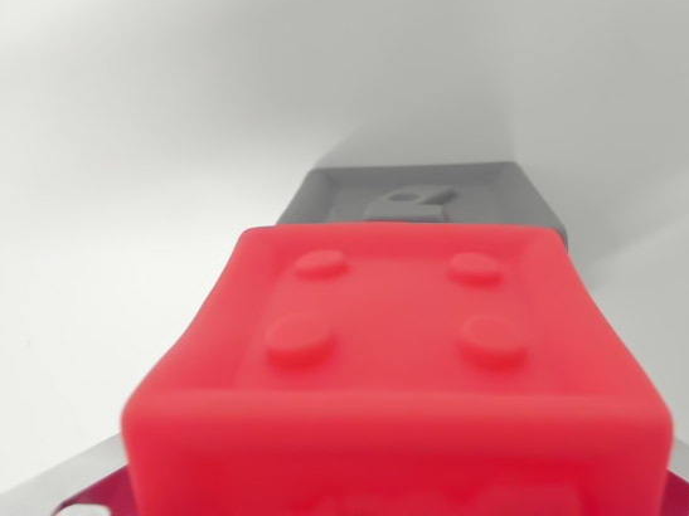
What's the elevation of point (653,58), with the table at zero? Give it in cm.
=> 0.0 cm
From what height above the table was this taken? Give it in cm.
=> 16.3 cm
